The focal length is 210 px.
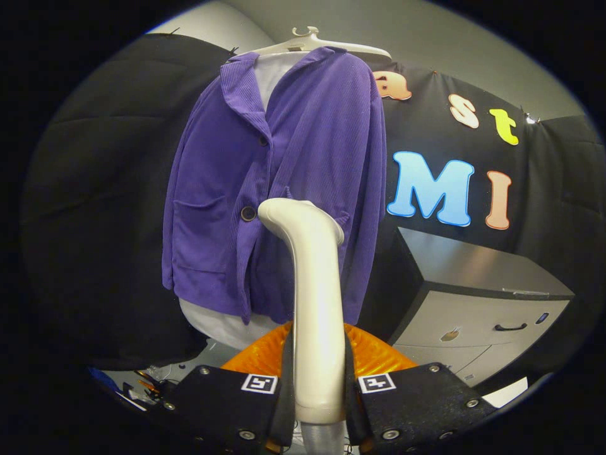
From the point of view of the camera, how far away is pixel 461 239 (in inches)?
26.27

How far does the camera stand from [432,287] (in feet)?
0.750

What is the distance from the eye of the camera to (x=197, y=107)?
30.4cm

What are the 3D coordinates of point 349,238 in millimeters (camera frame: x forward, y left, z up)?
(285, -65, -18)

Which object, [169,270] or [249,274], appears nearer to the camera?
[249,274]

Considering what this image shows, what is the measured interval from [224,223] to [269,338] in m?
0.244

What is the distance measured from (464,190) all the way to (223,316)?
37.42 inches

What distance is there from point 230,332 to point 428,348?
385 millimetres

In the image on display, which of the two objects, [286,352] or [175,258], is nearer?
[286,352]

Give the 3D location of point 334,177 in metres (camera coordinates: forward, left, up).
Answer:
(0.267, -0.041, 0.076)

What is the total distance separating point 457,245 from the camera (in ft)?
1.306

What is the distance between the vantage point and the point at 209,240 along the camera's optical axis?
1.067 feet

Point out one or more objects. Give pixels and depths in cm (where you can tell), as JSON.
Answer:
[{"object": "white hanger", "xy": [314, 43]}, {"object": "grey drawer cabinet", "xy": [475, 303], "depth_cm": 20.9}, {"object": "cream garment steamer", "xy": [314, 297], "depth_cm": 11.5}, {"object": "purple corduroy jacket", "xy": [279, 183], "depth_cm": 26.1}]

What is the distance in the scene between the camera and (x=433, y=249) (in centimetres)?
35.3

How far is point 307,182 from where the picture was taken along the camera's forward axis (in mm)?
268

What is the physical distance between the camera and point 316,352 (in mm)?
89

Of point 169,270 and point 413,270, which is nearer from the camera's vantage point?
point 413,270

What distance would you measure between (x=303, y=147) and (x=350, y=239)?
16.0cm
